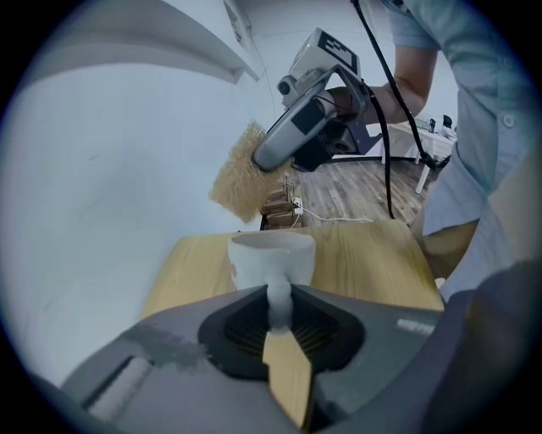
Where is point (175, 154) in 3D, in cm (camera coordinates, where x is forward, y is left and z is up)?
(36.2, 34.5, 22.6)

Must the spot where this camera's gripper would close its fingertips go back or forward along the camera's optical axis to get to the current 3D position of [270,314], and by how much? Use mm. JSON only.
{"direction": "back", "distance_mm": 24}

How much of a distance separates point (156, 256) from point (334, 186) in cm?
164.7

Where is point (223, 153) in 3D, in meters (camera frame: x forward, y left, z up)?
(0.690, 0.293, 0.391)

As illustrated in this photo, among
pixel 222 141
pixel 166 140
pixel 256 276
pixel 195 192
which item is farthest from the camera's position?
pixel 222 141

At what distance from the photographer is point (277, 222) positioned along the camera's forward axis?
48.52 inches

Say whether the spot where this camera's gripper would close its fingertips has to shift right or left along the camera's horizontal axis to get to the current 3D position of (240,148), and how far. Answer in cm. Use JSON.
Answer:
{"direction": "left", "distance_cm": 3.8}

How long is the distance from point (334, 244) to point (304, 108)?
206mm

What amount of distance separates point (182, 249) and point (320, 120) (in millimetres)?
412

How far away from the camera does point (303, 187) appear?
153.9cm

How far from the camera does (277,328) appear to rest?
85mm

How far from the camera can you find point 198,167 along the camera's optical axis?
1.587 ft

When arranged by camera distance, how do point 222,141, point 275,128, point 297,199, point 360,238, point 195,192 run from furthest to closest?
point 297,199
point 222,141
point 195,192
point 360,238
point 275,128

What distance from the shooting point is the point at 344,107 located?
0.302 ft

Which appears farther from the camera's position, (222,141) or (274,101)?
(274,101)

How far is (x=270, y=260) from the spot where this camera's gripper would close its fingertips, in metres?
0.018

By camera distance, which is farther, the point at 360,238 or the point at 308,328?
the point at 360,238

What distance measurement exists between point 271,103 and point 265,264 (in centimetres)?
209.6

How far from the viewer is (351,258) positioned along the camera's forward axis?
186mm

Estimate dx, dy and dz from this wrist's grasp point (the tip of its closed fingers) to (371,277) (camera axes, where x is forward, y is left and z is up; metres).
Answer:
(0.045, -0.141, -0.037)

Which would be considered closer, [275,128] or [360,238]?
[275,128]

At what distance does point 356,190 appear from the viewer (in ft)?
4.221

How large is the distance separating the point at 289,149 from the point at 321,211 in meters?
1.192

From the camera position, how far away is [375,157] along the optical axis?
1546 millimetres

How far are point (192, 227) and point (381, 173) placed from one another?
213.4 cm

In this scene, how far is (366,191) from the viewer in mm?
1237

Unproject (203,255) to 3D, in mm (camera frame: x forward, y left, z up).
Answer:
(281, 168, -91)
